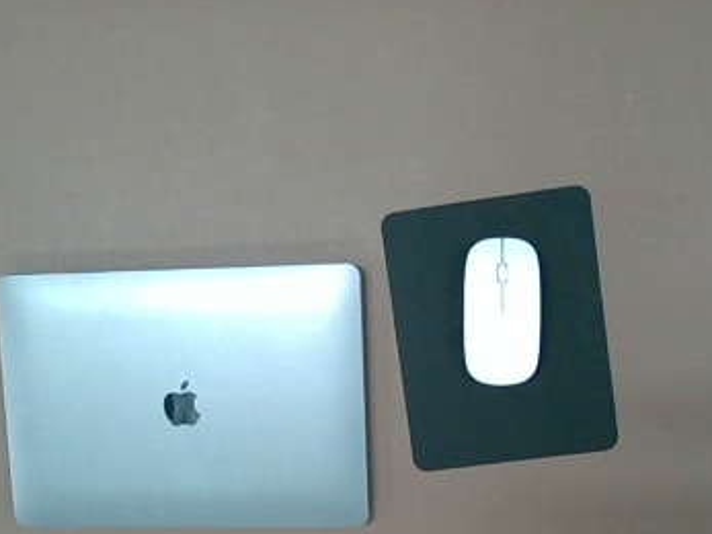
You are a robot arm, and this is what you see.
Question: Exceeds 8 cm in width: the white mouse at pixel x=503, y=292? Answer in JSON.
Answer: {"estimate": false}

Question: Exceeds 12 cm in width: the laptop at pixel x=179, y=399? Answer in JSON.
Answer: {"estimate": true}

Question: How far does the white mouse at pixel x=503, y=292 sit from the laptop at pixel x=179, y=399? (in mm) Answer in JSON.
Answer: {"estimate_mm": 275}

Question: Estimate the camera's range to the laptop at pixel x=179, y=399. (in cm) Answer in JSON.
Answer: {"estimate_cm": 65}

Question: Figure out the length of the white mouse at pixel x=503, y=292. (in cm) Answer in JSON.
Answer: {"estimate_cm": 11}

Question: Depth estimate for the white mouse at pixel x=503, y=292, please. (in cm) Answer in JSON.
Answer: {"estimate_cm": 61}

